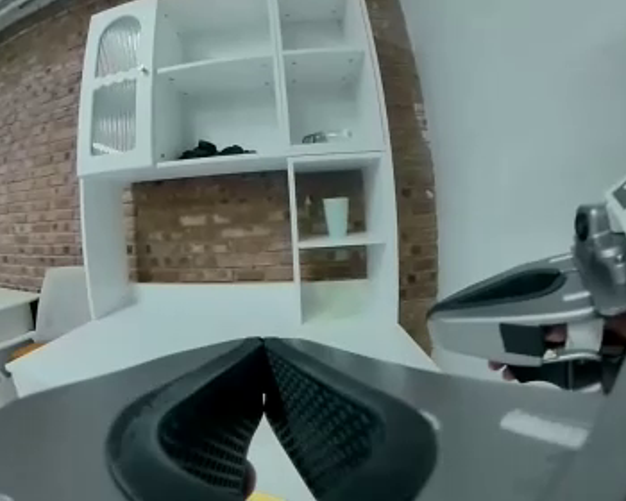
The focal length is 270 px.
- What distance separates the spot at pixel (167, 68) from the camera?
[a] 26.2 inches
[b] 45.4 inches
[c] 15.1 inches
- [a] 26.2 inches
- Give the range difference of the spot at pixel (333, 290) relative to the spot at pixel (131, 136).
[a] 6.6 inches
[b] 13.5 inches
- [b] 13.5 inches
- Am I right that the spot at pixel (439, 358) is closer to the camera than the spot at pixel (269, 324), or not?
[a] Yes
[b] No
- [b] No
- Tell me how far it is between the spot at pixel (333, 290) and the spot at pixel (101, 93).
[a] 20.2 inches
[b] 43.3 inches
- [b] 43.3 inches
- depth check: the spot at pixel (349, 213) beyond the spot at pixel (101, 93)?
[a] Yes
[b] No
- [a] Yes
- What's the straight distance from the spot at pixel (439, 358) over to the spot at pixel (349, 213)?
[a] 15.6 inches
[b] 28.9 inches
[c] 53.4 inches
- [b] 28.9 inches
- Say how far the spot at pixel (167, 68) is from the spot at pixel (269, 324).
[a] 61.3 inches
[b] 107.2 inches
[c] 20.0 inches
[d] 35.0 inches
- [d] 35.0 inches
